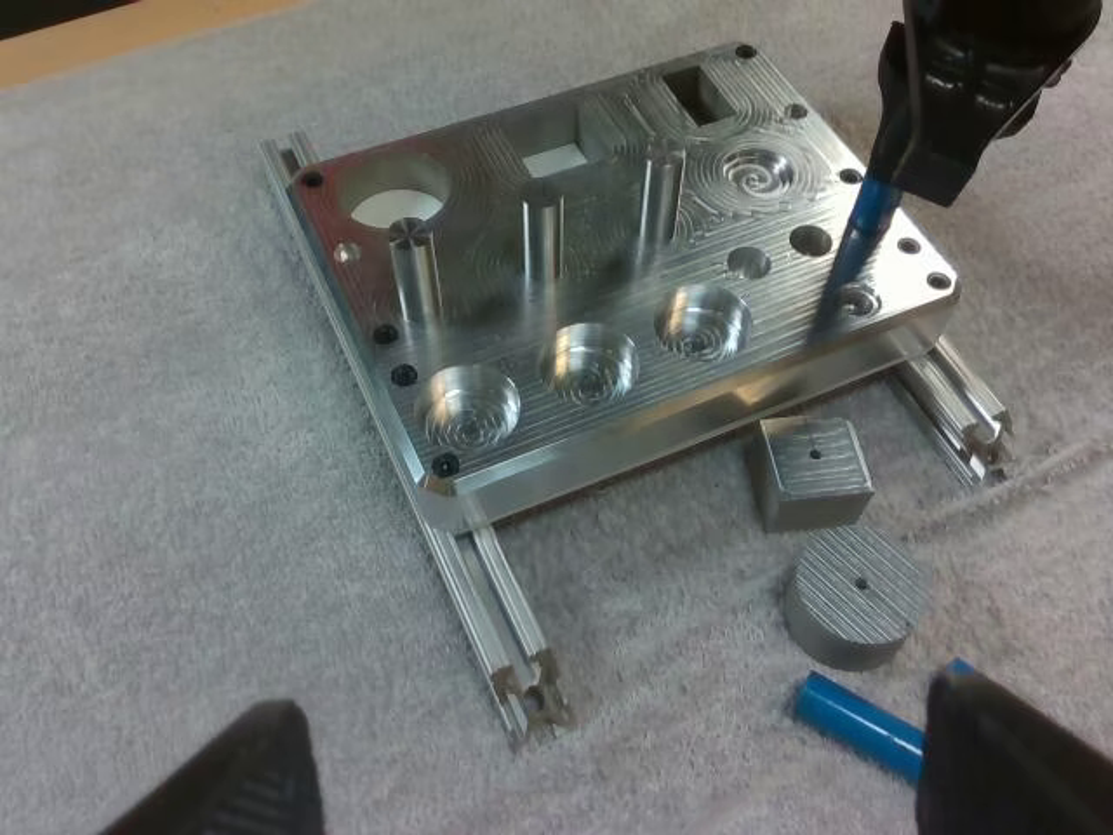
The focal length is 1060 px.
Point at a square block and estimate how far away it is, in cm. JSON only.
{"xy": [809, 474], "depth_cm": 41.2}
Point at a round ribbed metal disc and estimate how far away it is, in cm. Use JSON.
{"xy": [856, 599], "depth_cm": 38.6}
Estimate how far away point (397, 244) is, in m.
0.382
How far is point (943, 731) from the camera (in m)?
0.091
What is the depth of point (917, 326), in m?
0.432
